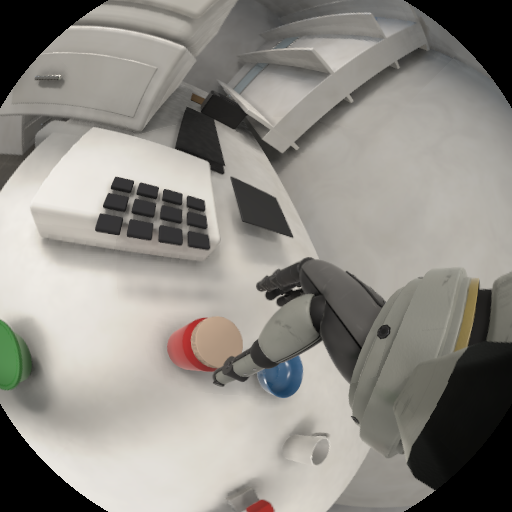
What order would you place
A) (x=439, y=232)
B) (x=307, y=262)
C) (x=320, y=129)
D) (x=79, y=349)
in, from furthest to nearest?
(x=320, y=129) > (x=439, y=232) > (x=79, y=349) > (x=307, y=262)

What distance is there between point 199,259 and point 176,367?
225 mm

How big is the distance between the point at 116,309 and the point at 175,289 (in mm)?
123

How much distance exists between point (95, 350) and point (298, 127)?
1.55 meters

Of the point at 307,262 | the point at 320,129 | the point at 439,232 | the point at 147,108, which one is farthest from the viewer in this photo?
the point at 320,129

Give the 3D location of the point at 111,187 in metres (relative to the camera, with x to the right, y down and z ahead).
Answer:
(-0.238, -0.113, 0.210)

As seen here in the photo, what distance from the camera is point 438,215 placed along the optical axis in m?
0.55

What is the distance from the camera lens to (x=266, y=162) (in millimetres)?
1150

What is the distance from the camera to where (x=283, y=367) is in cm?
36.3

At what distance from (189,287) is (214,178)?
0.44m

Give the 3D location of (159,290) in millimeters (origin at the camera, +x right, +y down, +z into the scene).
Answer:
(-179, 64, 294)

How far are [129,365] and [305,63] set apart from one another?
185.2 centimetres

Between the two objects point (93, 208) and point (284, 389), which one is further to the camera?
point (284, 389)

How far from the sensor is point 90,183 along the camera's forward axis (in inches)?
7.53

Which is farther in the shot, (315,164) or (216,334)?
(315,164)

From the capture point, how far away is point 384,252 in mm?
784

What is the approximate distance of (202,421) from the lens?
203mm

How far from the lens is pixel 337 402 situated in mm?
414

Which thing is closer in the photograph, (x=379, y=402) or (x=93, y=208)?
(x=379, y=402)

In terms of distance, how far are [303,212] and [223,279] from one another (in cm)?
99.3

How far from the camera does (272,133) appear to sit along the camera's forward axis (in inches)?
43.29

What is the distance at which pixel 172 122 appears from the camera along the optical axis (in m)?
0.64

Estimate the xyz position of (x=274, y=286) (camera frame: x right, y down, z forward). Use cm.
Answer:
(1.6, 2.7, 15.4)
